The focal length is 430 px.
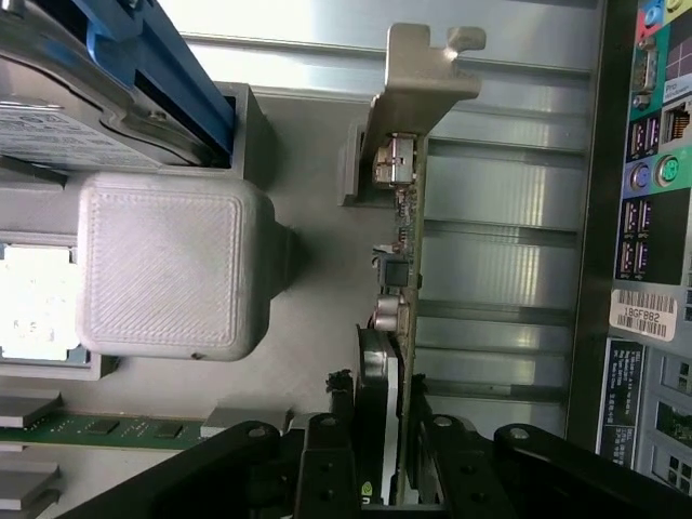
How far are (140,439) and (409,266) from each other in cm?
14.3

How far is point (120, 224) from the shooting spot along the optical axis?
2.45 inches

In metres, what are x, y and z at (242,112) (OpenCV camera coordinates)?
(-0.039, -0.057, 0.160)

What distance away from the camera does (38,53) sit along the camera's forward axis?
0.072 meters

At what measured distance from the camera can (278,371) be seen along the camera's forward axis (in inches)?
8.08

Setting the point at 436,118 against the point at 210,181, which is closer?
the point at 210,181

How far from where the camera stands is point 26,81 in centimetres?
8.3

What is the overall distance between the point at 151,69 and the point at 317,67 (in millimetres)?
129

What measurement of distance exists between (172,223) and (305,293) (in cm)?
14.4

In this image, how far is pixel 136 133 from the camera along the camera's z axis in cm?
11.9

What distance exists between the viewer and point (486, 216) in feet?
0.686

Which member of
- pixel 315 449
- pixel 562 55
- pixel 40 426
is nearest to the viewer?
pixel 315 449

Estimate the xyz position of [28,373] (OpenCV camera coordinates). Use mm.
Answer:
(-142, 49, 189)

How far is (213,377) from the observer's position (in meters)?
0.204

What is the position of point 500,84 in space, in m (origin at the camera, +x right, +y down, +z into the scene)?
(0.076, -0.088, 0.207)

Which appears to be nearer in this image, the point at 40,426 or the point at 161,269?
the point at 161,269

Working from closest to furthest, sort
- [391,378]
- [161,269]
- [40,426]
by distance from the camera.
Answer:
[161,269]
[391,378]
[40,426]

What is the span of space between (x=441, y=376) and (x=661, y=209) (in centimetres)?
11.9

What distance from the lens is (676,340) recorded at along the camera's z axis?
157 millimetres

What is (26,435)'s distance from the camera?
0.585 feet

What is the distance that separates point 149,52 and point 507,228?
173mm

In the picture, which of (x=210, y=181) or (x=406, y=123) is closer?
(x=210, y=181)
